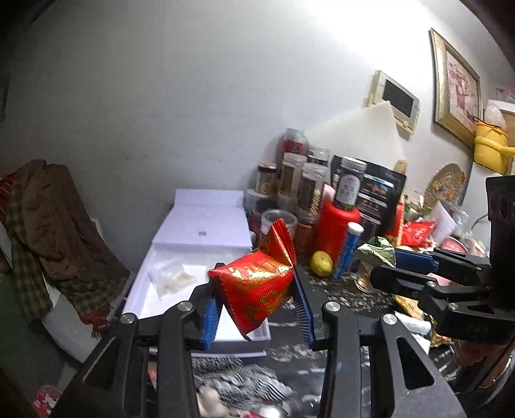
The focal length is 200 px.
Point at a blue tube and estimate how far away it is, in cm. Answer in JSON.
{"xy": [348, 251], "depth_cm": 39.4}
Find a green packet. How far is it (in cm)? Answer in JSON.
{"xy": [377, 254], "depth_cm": 12.3}
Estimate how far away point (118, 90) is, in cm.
45.4
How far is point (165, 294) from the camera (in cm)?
33.6
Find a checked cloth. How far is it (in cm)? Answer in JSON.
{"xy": [238, 383], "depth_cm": 17.2}
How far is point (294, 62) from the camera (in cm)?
45.3
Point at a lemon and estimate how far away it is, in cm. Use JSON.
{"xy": [322, 262], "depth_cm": 42.5}
